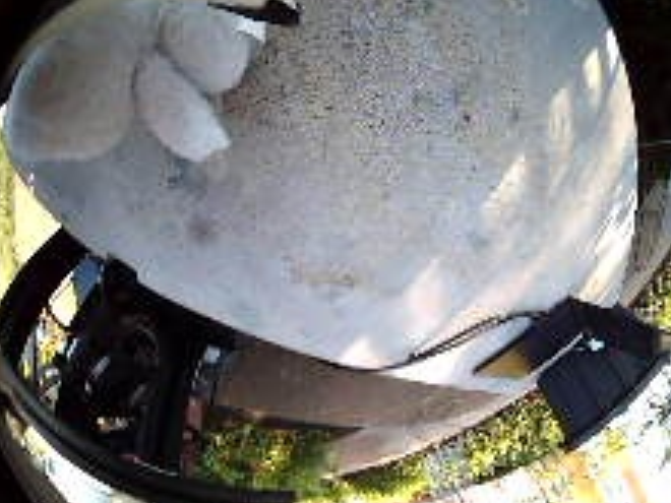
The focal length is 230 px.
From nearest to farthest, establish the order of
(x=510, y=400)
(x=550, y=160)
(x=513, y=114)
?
1. (x=513, y=114)
2. (x=550, y=160)
3. (x=510, y=400)

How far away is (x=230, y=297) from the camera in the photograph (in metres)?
0.219

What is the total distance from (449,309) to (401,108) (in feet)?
0.759

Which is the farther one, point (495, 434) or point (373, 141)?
point (495, 434)

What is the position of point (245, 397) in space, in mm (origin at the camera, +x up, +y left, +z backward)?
(-903, 598, -1268)

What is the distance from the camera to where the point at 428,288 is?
23.1 cm

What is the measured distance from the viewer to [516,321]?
30.5 cm

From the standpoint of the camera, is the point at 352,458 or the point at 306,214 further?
the point at 352,458

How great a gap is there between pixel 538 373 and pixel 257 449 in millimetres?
1838

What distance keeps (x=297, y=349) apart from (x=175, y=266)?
0.168 metres

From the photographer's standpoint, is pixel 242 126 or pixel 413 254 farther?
pixel 413 254

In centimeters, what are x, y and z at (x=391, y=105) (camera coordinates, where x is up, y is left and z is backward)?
(9.7, -3.4, -13.3)

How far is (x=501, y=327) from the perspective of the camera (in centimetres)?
30.8

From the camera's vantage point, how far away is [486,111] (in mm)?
133

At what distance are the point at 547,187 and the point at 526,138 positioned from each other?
0.069 m

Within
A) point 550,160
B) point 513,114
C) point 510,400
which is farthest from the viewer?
point 510,400

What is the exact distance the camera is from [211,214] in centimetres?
16.9

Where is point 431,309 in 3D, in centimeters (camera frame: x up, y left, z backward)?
(-7.0, -11.3, -25.3)

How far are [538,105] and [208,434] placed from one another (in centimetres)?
208.2

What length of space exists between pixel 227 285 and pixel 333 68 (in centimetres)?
19.5

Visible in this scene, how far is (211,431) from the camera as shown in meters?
1.265

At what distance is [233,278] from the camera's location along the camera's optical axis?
20.6 cm

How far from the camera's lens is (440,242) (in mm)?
198
